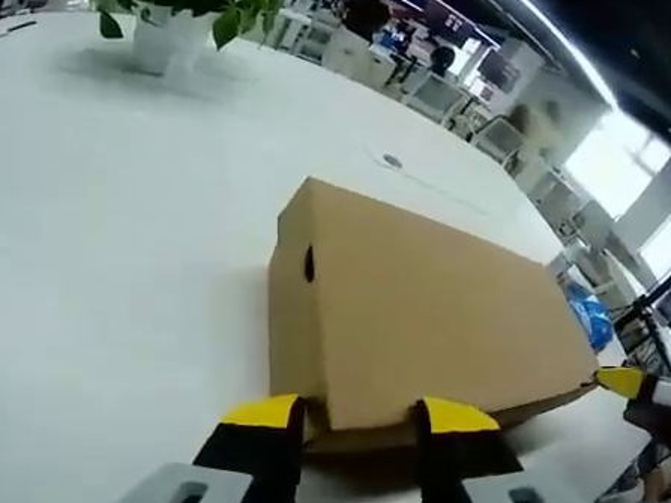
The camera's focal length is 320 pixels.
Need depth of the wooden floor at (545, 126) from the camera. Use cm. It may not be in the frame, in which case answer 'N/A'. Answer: N/A
Where in the image can you see a shoe box? It may not be in the frame, in which case answer 'N/A'. Answer: (422, 313)
